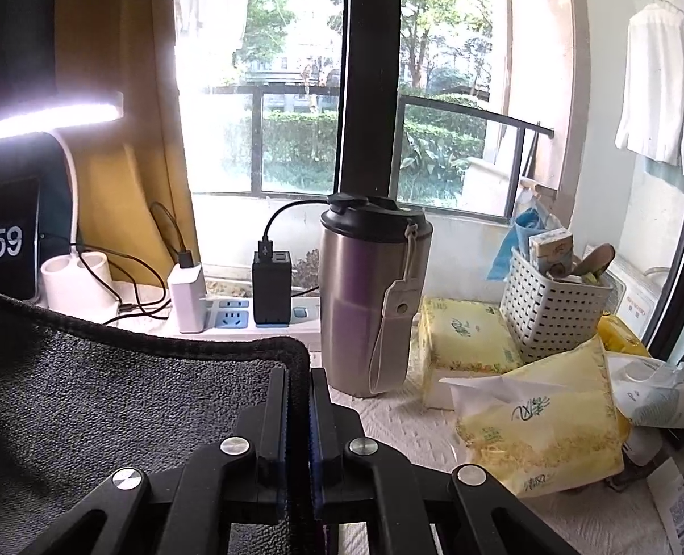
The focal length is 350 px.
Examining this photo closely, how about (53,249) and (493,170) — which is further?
(493,170)

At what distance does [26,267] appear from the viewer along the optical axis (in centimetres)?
32.5

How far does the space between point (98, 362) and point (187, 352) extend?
40mm

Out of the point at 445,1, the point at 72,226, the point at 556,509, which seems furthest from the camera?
the point at 445,1

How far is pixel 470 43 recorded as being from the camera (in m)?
1.718

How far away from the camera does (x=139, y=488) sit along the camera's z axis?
0.055 meters

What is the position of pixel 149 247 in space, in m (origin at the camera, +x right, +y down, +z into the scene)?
(-0.219, -0.035, 0.355)

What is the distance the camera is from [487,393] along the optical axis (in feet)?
0.666

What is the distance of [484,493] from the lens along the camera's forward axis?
6.1 centimetres

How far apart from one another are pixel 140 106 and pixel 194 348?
0.283 m

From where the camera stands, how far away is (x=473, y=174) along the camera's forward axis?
2.069m

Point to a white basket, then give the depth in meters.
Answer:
(556,312), 0.295 meters

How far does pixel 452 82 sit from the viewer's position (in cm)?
185.5

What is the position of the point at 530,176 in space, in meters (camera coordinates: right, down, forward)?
(1.238, -0.649, 1.969)

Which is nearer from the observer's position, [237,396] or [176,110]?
[237,396]

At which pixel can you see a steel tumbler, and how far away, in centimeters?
[371, 301], 25.3 centimeters

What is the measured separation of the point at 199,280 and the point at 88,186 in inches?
7.07

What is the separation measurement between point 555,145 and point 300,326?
2.119 m

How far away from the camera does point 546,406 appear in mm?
173
